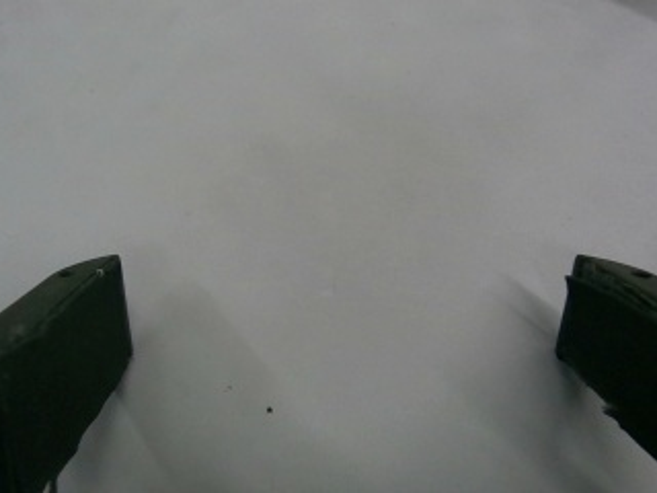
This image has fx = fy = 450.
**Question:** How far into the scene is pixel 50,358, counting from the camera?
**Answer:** Maybe 6.1 centimetres.

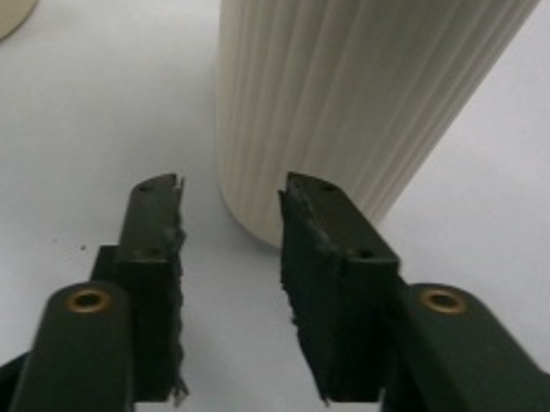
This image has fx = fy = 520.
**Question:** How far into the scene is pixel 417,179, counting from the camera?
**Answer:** Maybe 18.4 centimetres.

